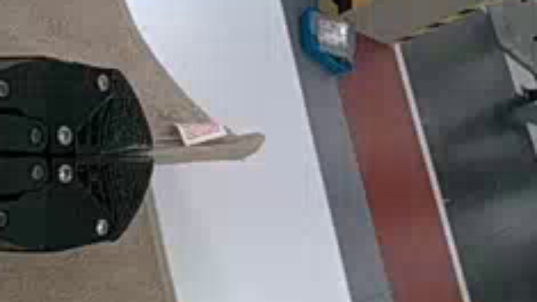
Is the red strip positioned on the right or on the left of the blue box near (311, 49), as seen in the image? Right
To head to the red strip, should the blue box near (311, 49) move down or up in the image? Down
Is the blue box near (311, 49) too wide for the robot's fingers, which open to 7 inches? Yes
